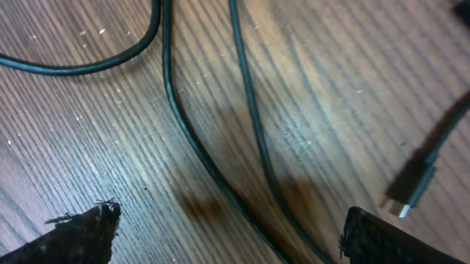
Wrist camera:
Measured at the fingertips, my distance to the small connector at column 407, row 189 is 9.4 cm.
